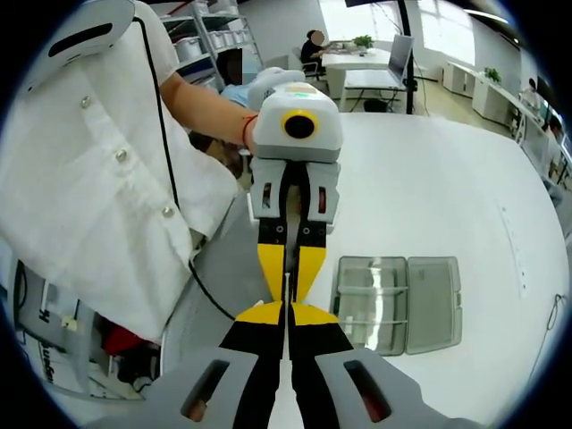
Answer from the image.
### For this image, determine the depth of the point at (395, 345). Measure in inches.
The z-distance from the camera to the point at (395, 345) is 8.3 inches.

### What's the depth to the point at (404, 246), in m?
In camera coordinates, the point at (404, 246) has a depth of 0.311 metres.

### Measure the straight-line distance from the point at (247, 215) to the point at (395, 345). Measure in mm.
As the crow flies, the point at (247, 215) to the point at (395, 345) is 320 millimetres.

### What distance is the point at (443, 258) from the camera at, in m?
The distance between the lens and the point at (443, 258) is 0.243 metres.

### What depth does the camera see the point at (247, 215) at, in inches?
The camera sees the point at (247, 215) at a depth of 11.5 inches.

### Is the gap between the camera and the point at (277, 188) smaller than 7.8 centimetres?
no

